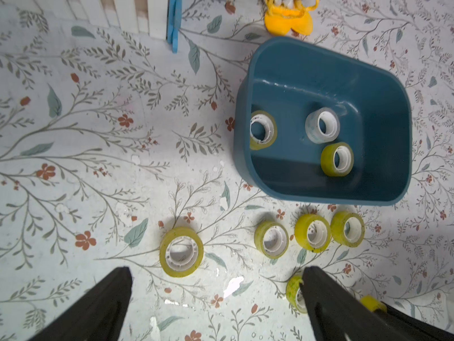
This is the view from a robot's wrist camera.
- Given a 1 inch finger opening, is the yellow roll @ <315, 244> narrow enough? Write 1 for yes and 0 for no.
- 0
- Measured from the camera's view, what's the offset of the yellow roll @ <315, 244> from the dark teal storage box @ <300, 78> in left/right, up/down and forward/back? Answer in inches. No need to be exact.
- 1 inch right, 9 inches down, 0 inches forward
